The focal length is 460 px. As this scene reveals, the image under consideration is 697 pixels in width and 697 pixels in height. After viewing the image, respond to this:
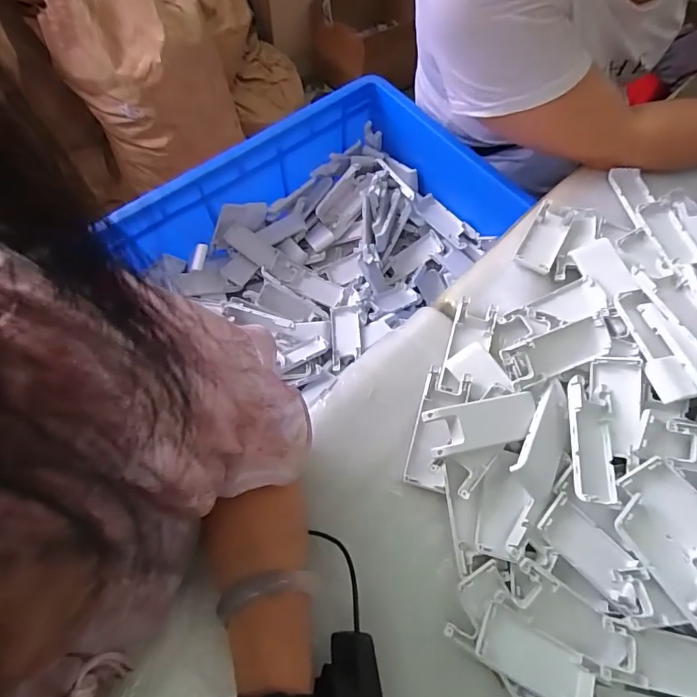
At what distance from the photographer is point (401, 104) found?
0.69 metres

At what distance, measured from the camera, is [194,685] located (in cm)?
33.4

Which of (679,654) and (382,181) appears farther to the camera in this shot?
(382,181)

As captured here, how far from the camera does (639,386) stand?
396 mm

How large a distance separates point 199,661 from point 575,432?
0.34m

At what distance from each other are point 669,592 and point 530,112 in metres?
0.46

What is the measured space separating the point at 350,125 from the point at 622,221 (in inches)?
17.10

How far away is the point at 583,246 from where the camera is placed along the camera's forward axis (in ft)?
1.56

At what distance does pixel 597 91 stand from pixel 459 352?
12.18 inches

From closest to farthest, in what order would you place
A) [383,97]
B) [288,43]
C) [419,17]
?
1. [419,17]
2. [383,97]
3. [288,43]

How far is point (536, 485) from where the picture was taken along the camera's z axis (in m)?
0.37

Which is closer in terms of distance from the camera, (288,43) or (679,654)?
(679,654)

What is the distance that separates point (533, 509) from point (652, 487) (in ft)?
0.31

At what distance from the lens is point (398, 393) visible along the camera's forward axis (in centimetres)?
42.9

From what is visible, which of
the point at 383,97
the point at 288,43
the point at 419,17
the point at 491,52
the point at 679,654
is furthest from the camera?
the point at 288,43

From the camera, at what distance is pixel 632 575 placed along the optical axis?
0.33 metres

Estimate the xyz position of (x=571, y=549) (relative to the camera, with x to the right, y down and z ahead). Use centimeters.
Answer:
(17.5, 15.8, 35.7)

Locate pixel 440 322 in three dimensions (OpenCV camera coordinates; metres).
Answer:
(0.092, -0.025, 0.460)

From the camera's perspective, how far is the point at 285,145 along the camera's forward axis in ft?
2.22

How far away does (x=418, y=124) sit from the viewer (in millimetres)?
694

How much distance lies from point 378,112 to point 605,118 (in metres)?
0.35

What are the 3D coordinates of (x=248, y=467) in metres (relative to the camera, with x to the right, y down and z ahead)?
(-0.066, 0.079, 0.298)

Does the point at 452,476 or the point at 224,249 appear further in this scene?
the point at 224,249
